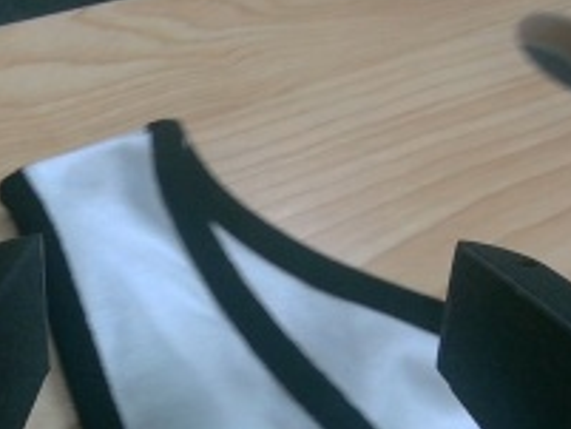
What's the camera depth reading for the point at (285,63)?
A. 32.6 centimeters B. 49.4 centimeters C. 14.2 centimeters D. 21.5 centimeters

D.

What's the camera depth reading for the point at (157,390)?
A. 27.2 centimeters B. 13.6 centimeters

B.

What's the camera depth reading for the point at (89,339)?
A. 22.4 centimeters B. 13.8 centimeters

B.

